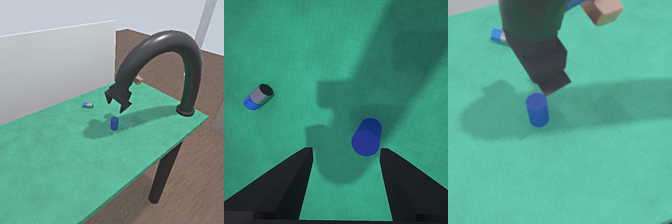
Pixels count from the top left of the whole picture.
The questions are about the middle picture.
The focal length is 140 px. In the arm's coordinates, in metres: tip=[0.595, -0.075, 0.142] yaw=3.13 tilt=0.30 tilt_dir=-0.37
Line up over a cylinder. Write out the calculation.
Cylinder: at (367, 137)
Going straight down, the gripper lands at: (358, 133)
Error right in the image ≈ 0.011 m
Error up in the image ≈ -0.004 m
Image right, in the arm's axes = (cos(yaw), sin(yaw)) = (cos(3.13), sin(3.13)) = (-1.000, 0.012)
Image up, in the arm's axes = (-sin(yaw), cos(yaw)) = (-0.012, -1.000)
Move = error right × image right + error up × image up = 0.011 × (-1.000, 0.012) + (-0.004) × (-0.012, -1.000) = (-0.011, 0.004) m
Target = tip + move = (0.595, -0.075) + (-0.011, 0.004) = (0.584, -0.071) m
Length of the move = √((-0.011)² + 0.004²) = 0.012 m
Already lined up (within 0.02 m)? 0.012 < 0.02, so yes
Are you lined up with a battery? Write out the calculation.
Battery: at (258, 96)
Going straight down, the gripper lands at: (358, 133)
Error right in the image ≈ -0.179 m
Error up in the image ≈ 0.031 m
Image right, in the arm's axes = (cos(yaw), sin(yaw)) = (cos(3.13), sin(3.13)) = (-1.000, 0.012)
Image up, in the arm's axes = (-sin(yaw), cos(yaw)) = (-0.012, -1.000)
Move = error right × image right + error up × image up = -0.179 × (-1.000, 0.012) + 0.031 × (-0.012, -1.000) = (0.179, -0.033) m
Target = tip + move = (0.595, -0.075) + (0.179, -0.033) = (0.774, -0.108) m
Length of the move = √(0.179² + (-0.033)²) = 0.182 m
Lined up (within 0.02 m)? 0.182 ≥ 0.02, so no
